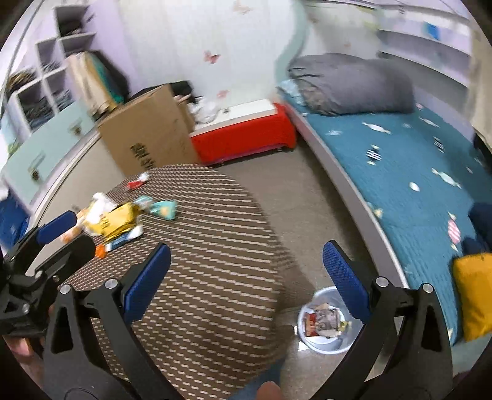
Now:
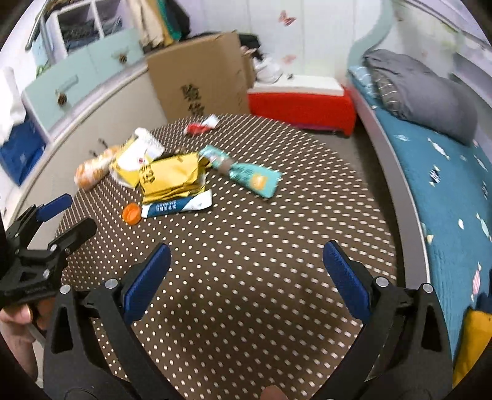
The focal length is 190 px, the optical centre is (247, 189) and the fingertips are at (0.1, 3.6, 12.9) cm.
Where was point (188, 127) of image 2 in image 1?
[128, 185]
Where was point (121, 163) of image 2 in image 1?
[89, 219]
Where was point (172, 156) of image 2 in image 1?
[118, 207]
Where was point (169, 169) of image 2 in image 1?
[116, 216]
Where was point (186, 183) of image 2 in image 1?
[126, 222]
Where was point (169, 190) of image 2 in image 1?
[118, 229]
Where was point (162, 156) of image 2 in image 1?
[114, 209]
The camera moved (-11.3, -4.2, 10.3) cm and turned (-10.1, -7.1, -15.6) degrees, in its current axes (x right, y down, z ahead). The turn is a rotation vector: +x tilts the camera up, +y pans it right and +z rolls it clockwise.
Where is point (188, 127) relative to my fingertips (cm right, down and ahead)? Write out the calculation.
In image 1: (128, 185)
Lens distortion: too large to triangulate
Depth by eye ≈ 32.0 cm
Right of the camera ≈ -10.6 cm
Down from the camera ≈ -11.2 cm
Offset = (right, down, depth) − fingertips = (-10.6, -11.2, 32.0) − (0.1, 3.6, 12.9) = (-10.7, -14.8, 19.1) cm
If I closed now, would that point be between the fingertips? no
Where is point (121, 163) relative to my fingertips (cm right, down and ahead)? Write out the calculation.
In image 1: (89, 219)
Lens distortion: noticeable, but triangulation still works here
Corrected for the turn = (89, 219) rotated by (10.1, 7.1, 15.6) degrees = (127, 148)
Parallax in y = 148 − 163 = -15 px
Pixels from centre = 148 − 189 = -41 px
Depth = (focal length × move down − pixels from centre × move ahead) / parallax = (190 × (-4.2) − (-41) × 10.3) / (-15) = (-798 − (-422.3)) / (-15) = -375.7 / (-15) = 25.0 cm
Right of the camera ≈ -19.9 cm
Down from the camera ≈ -4.1 cm
Offset = (right, down, depth) − fingertips = (-19.9, -4.1, 25.0) − (0.1, 3.6, 12.9) = (-20.0, -7.7, 12.1) cm
If I closed now, would that point be between the fingertips? no
